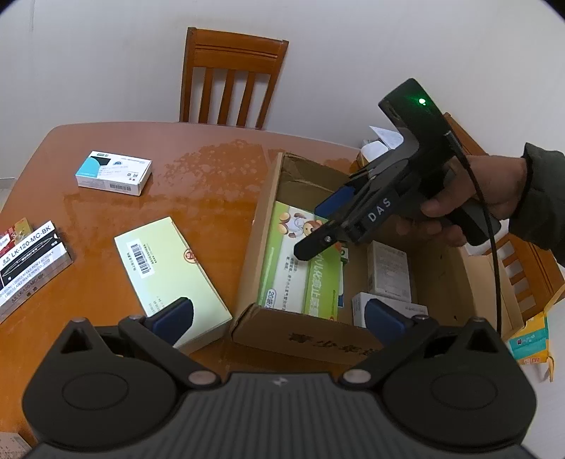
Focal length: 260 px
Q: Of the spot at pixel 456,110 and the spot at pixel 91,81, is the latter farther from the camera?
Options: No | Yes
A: No
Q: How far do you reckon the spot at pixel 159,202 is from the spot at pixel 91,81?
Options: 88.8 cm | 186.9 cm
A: 88.8 cm
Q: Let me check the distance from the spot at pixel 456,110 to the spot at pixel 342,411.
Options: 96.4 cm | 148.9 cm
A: 148.9 cm
